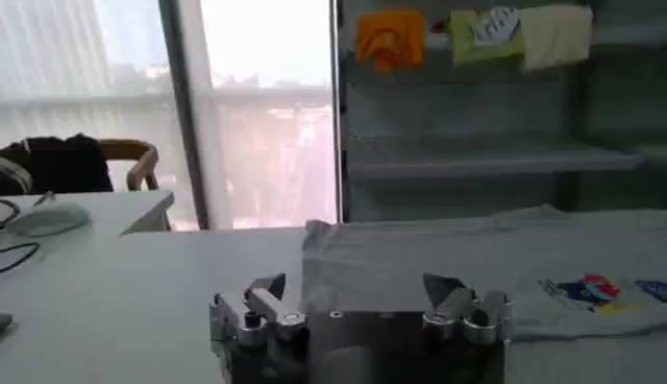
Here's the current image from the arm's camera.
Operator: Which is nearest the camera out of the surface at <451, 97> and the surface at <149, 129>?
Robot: the surface at <451, 97>
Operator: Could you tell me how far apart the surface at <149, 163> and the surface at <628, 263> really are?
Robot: 1.37 metres
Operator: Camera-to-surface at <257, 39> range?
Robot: 1.47 metres
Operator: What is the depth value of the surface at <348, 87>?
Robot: 1.33 metres
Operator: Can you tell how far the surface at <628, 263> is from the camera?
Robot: 0.39 metres
